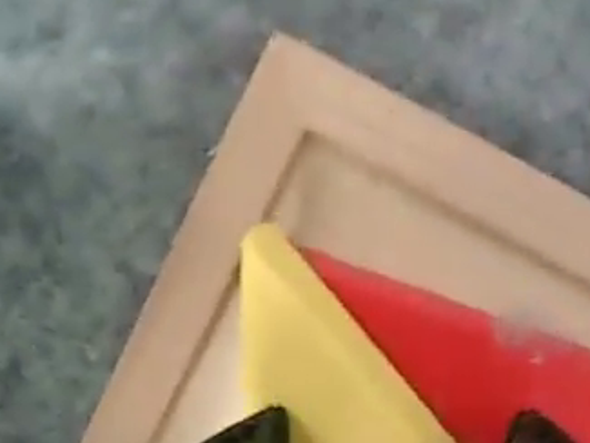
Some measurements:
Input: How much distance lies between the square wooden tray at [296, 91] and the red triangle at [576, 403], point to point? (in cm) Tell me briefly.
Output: It comes to 6.4 cm.
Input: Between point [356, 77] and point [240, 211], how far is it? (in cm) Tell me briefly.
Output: That's roughly 2.5 cm.
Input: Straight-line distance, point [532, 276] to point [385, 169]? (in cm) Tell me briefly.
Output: I'd say 2.8 cm.
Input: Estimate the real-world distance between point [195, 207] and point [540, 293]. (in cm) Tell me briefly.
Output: Roughly 5.4 cm in a straight line.
